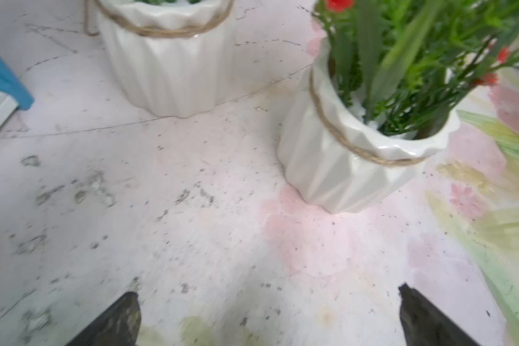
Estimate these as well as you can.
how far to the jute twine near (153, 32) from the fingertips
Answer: I estimate 0.139 metres.
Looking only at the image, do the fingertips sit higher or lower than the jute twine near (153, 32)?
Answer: In the image, the fingertips appear lower than the jute twine near (153, 32).
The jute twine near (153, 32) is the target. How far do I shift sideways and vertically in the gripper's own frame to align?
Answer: Move the gripper 0.064 metres to the left and 0.079 metres up.
